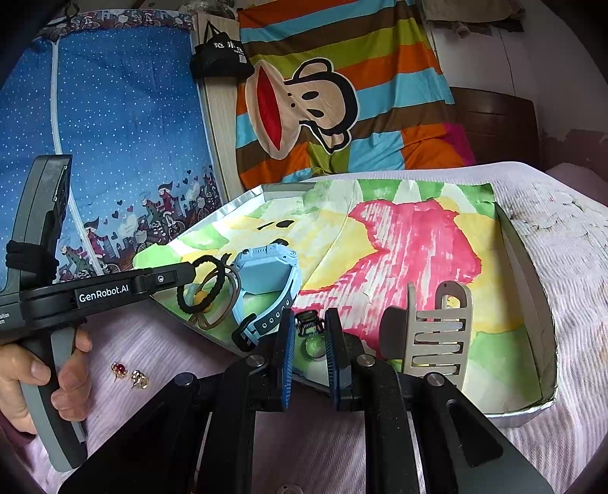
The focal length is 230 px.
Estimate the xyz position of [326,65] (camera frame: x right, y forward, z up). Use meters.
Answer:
(0.131, 1.082, 1.181)

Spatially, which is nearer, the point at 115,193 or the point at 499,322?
the point at 499,322

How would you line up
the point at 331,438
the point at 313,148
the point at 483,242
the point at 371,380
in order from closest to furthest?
the point at 371,380 → the point at 331,438 → the point at 483,242 → the point at 313,148

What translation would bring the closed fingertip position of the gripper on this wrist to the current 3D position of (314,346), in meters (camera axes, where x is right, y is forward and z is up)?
(0.005, 0.010, -0.020)

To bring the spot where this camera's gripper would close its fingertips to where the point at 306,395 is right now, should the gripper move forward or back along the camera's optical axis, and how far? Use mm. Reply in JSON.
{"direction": "back", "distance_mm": 19}

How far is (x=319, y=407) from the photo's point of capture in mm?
102

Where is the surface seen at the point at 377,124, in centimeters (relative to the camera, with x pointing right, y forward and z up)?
(38.2, 105.9, 70.1)

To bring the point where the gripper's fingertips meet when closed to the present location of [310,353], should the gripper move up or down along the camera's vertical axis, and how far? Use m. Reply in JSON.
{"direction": "down", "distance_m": 0.024}

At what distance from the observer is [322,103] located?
1.159 m

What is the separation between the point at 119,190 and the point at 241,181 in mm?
784

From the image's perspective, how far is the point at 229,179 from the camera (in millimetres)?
1259

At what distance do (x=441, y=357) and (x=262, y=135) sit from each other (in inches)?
53.18

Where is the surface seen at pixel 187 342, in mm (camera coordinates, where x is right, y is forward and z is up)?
(-91, 154, -66)

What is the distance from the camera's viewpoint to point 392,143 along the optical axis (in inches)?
39.45

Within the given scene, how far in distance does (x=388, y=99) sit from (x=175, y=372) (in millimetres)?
1396

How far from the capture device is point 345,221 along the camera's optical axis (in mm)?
272

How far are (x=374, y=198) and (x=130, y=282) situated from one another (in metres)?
0.266

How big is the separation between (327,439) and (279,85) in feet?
4.957

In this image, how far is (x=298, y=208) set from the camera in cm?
32.3

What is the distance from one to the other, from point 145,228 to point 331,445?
944 mm

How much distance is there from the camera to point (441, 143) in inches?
36.25

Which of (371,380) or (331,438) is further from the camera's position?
(331,438)

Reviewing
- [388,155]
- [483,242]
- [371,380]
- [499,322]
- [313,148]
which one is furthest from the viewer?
[313,148]

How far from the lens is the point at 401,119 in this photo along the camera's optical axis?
0.998 meters

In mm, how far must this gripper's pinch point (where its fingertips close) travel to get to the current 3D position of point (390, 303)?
68

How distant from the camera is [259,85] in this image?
43.95 inches
